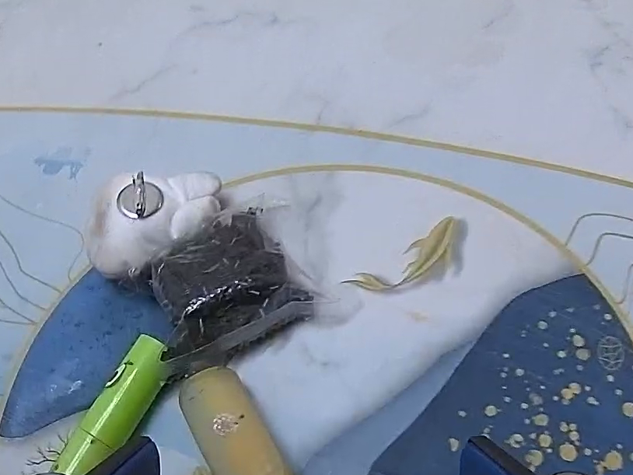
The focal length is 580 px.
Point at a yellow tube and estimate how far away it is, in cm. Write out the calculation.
Pixel: (237, 441)
Endpoints: (202, 457), (268, 427)
Apparent span = sqrt((268 - 202)^2 + (457 - 427)^2) = 72 px
Actual span: about 2.3 cm
Depth = focal length * actual span / apparent span = 580 * 2.3 / 72 = 18.5 cm
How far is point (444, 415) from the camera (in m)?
0.19
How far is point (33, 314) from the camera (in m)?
0.23
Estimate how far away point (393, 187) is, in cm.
23.9
